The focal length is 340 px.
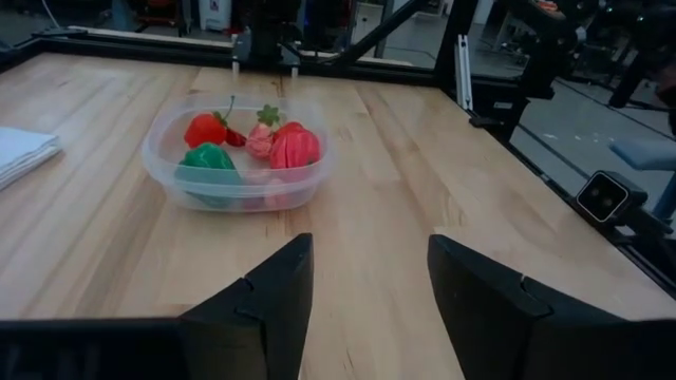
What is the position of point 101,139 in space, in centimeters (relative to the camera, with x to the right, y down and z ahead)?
(-26.3, -5.9, 37.4)

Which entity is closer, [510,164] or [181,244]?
[181,244]

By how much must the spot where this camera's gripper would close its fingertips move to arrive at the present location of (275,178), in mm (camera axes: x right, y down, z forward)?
(-64, -31, 173)

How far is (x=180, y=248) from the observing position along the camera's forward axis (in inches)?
10.49

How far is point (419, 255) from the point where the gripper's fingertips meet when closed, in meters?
0.20

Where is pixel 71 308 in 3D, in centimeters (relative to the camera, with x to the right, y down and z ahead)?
(-17.0, 7.3, 21.4)

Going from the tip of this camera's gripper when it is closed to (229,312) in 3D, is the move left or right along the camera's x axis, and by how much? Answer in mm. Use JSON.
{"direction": "left", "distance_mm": 29}

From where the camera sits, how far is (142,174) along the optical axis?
13.20 inches

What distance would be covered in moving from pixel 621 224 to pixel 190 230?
429 millimetres

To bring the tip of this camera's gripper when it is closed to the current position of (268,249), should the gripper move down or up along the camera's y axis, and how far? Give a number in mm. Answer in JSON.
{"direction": "down", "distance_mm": 27}

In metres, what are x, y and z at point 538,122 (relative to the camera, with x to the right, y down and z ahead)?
(1.837, -0.653, 3.155)

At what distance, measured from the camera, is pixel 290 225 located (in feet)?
1.01

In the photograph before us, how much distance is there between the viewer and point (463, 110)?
625mm

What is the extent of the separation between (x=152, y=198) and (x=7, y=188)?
0.12 meters

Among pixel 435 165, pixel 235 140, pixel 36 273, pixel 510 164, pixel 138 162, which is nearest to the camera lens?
pixel 36 273

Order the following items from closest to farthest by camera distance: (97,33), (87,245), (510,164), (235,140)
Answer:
(87,245) < (235,140) < (510,164) < (97,33)

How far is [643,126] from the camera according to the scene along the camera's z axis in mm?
3518

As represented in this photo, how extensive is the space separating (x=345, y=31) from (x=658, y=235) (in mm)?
3181

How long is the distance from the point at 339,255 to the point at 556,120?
3.73 m

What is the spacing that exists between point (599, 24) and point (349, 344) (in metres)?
0.77

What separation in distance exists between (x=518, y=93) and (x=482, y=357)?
803 mm

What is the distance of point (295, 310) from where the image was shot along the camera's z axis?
0.08 metres

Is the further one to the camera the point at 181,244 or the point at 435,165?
the point at 435,165

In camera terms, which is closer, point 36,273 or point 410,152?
point 36,273

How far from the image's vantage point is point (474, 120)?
1.882ft

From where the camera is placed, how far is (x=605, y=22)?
2.076ft

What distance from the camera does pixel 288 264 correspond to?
8.3 cm
